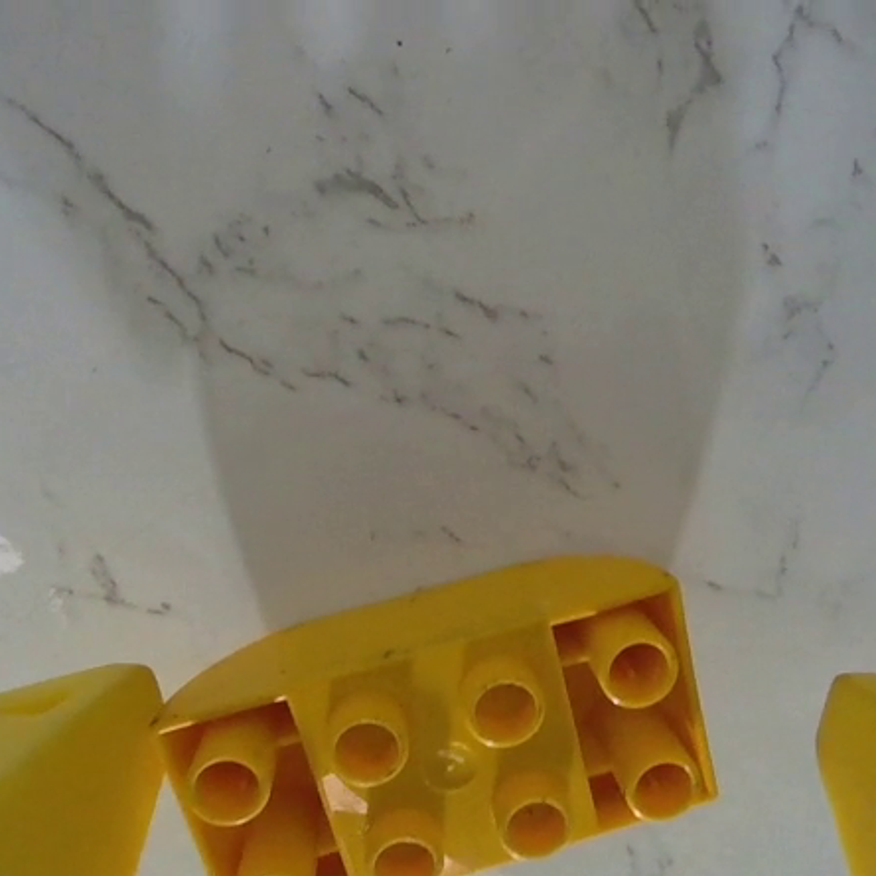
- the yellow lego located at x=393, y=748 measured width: 3.5 cm
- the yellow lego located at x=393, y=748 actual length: 6.1 cm
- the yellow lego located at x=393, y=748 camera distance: 8.7 cm
